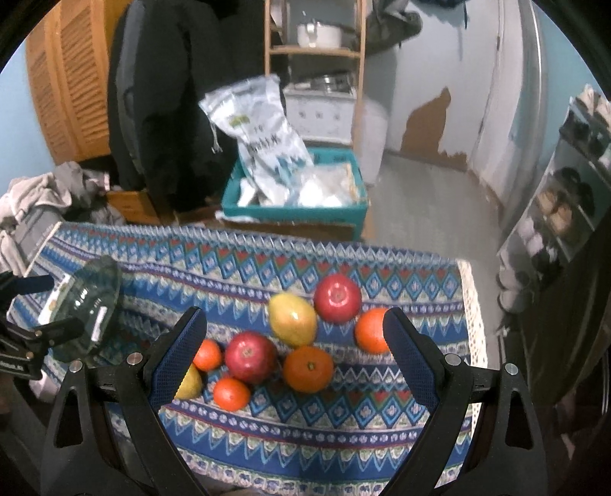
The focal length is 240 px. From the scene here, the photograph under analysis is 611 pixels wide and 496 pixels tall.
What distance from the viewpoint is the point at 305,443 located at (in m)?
0.22

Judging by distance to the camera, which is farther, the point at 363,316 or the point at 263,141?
the point at 263,141

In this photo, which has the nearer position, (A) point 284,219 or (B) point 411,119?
(A) point 284,219

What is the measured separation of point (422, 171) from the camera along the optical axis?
1.32 metres

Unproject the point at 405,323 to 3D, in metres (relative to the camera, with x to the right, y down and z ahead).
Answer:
(0.048, 0.034, 0.091)

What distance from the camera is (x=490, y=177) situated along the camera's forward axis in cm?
114.8

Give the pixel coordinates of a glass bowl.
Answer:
(90, 305)

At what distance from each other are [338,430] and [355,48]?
879 millimetres

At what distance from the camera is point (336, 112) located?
0.62 meters

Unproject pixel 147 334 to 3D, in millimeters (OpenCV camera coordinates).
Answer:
(-234, 138, 300)

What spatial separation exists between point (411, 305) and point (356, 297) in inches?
4.57

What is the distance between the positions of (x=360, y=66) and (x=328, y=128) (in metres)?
0.23

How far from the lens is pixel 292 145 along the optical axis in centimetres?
62.2

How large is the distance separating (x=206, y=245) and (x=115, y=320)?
0.741 feet

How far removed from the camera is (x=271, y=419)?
0.24 metres

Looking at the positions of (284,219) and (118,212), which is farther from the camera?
(118,212)

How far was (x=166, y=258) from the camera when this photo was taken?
39.4cm

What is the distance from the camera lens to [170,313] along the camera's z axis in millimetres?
334
